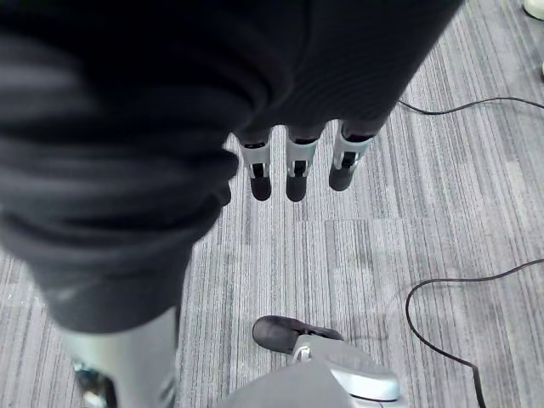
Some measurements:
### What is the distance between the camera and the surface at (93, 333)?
The depth is 0.066m.

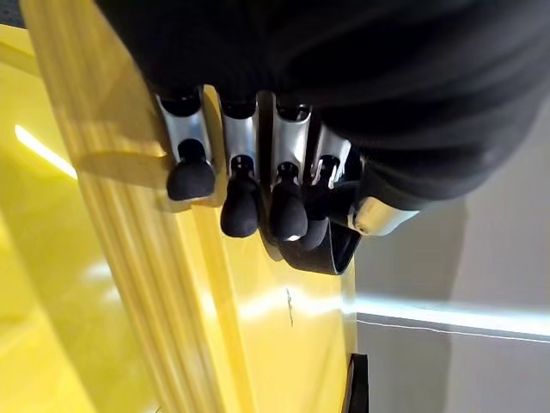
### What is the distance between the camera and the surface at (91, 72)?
The depth is 0.090m.

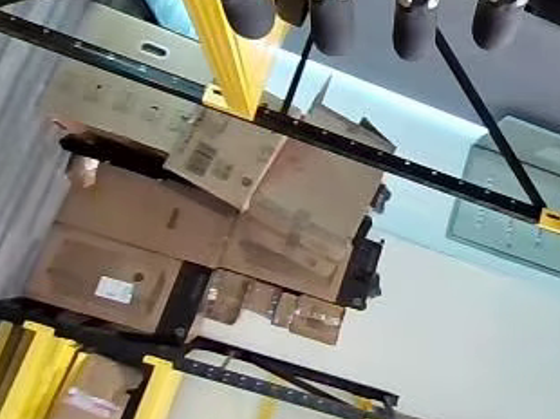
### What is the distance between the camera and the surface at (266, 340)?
The depth is 2.171m.

